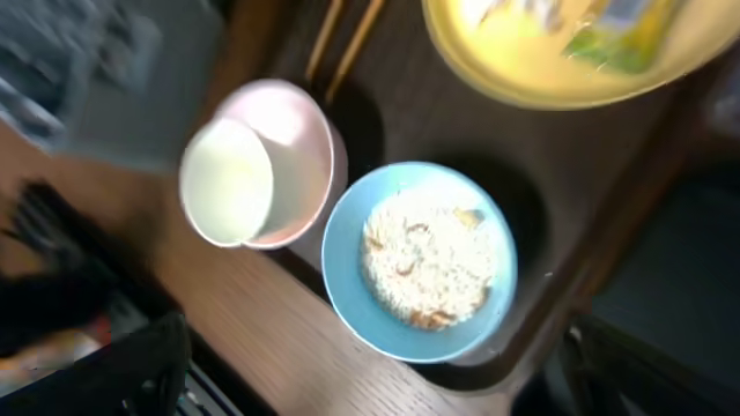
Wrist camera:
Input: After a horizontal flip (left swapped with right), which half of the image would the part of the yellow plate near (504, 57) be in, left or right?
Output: Left.
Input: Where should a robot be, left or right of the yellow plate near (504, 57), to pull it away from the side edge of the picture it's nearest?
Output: Left.
